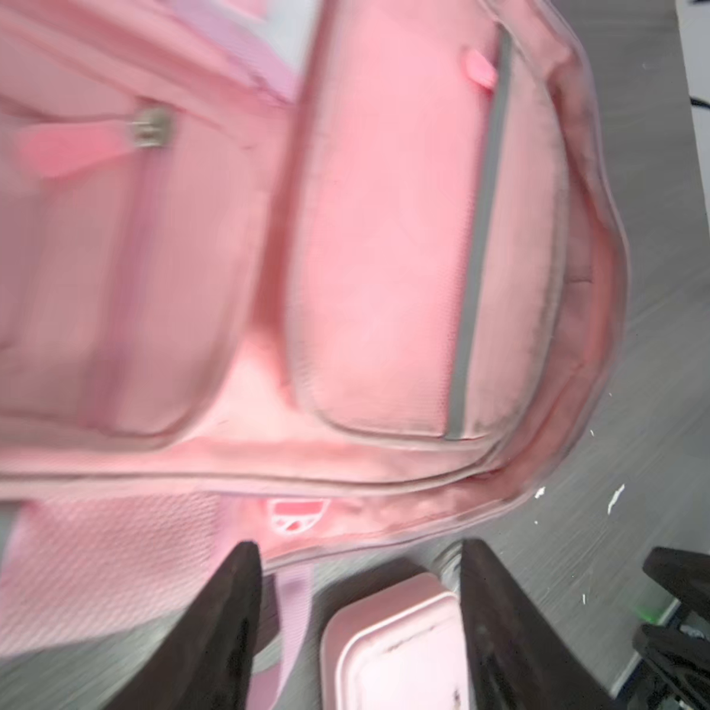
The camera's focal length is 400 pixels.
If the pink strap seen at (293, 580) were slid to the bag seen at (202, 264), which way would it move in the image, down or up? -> up
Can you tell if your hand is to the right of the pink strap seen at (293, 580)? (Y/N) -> Y
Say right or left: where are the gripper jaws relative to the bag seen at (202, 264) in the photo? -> right
